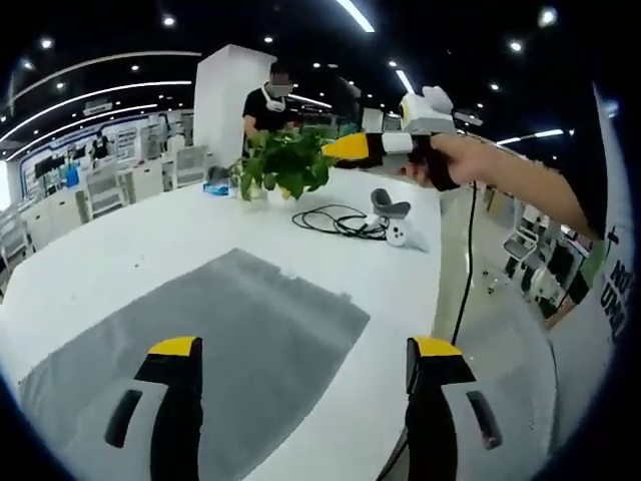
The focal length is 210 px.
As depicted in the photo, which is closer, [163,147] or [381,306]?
[381,306]

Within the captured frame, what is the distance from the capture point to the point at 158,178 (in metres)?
2.00

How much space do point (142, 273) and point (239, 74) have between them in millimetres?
3473

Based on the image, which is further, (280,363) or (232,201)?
(232,201)

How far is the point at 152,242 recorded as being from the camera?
475mm

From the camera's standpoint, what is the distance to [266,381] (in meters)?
0.23

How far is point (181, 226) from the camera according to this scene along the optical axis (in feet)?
1.86

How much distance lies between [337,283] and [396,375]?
21.8 cm

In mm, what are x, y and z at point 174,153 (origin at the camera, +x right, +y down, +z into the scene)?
(-1758, -1143, 2080)

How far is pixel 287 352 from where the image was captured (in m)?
0.27

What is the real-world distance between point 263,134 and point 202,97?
3.45m

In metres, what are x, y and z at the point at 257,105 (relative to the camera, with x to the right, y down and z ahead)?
(-0.419, -1.032, 1.300)

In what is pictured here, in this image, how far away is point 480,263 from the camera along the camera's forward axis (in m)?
2.27

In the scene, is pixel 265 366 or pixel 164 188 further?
pixel 164 188

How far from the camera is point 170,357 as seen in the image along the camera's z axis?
73 millimetres

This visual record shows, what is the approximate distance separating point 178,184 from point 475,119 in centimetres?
694.5

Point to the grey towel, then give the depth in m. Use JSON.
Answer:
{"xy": [215, 346], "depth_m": 0.258}

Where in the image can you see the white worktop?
[120, 256]

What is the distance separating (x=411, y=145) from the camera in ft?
0.64
